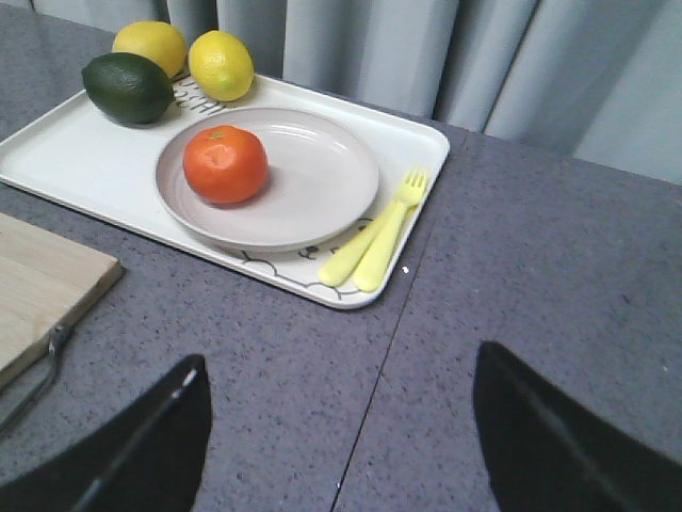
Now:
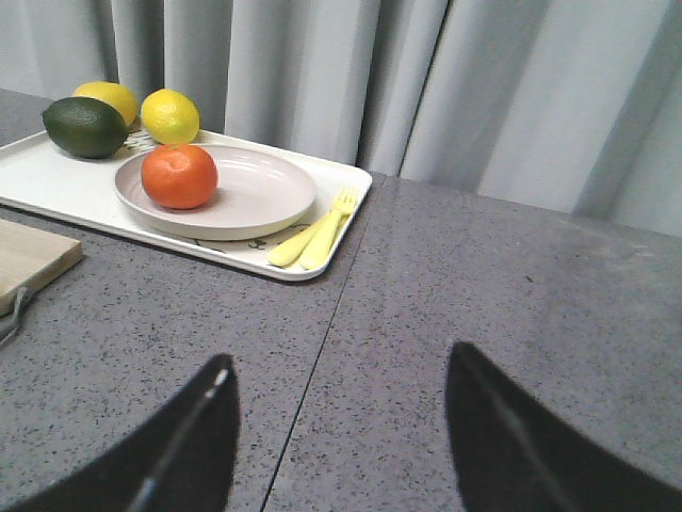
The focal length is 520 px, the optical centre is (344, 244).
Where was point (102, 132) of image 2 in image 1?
[145, 97]
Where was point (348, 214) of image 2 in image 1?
[417, 204]
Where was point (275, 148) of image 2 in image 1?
[338, 101]
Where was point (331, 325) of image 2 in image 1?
[382, 373]
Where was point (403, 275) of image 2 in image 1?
[472, 295]
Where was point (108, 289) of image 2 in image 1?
[146, 318]
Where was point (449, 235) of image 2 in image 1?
[533, 229]
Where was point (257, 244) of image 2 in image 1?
[308, 252]
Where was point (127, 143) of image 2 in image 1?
[176, 96]
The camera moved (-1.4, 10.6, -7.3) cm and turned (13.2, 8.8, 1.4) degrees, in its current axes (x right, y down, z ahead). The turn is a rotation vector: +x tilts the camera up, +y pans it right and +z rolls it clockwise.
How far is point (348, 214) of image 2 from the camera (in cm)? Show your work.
In image 1: (417, 204)
Lens distortion: small
With the camera's turn undone = (417, 204) rotated by (-13.2, -8.8, -1.4) degrees = (337, 324)
Parallax in y = 324 - 214 = 110 px
Pixels from centre = 324 - 244 = 80 px
Depth = (focal length × move down - pixels from centre × move ahead) / parallax = (520 × 10.6 - 80 × (-7.3)) / 110 = (5512 - (-584)) / 110 = 6096 / 110 = 55.4 cm
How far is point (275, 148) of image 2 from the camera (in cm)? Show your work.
In image 1: (338, 101)
Lens distortion: small
With the camera's turn undone = (338, 101) rotated by (-13.2, -8.8, -1.4) degrees = (257, 225)
Parallax in y = 225 - 148 = 77 px
Pixels from centre = 225 - 244 = -19 px
Depth = (focal length × move down - pixels from centre × move ahead) / parallax = (520 × 10.6 - (-19) × (-7.3)) / 77 = (5512 - 138.7) / 77 = 5373.3 / 77 = 69.8 cm
